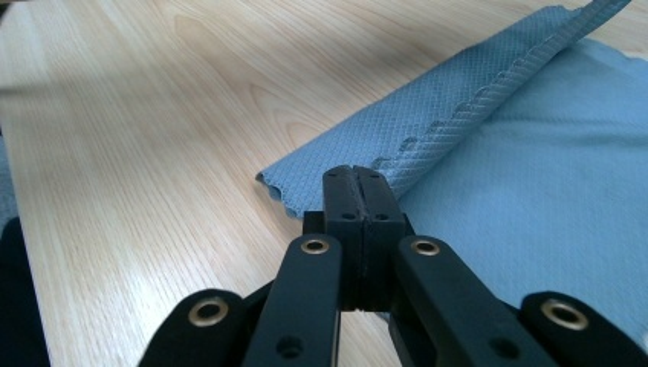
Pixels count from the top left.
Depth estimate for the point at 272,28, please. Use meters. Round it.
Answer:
About 0.26 meters from the camera.
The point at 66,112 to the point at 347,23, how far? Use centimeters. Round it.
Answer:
Straight line: 21 centimeters.
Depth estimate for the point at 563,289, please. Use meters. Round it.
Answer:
Close to 0.13 meters.
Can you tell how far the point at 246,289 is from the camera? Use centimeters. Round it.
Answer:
It's roughly 13 centimeters from the lens.
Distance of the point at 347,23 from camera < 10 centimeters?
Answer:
No.
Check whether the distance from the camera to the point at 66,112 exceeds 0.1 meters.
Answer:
Yes.
